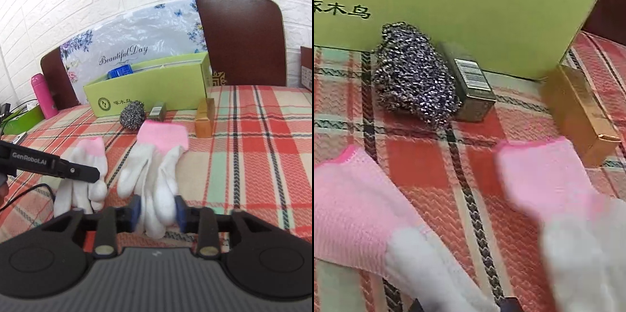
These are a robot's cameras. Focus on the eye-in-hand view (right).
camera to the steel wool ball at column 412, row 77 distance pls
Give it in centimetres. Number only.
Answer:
22.9
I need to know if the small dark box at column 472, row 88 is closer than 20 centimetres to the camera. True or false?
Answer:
false
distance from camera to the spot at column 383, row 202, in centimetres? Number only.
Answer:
16.1
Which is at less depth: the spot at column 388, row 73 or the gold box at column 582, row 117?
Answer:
spot at column 388, row 73
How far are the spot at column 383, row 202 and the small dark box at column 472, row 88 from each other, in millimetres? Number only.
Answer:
121
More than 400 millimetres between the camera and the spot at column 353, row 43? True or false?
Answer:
false
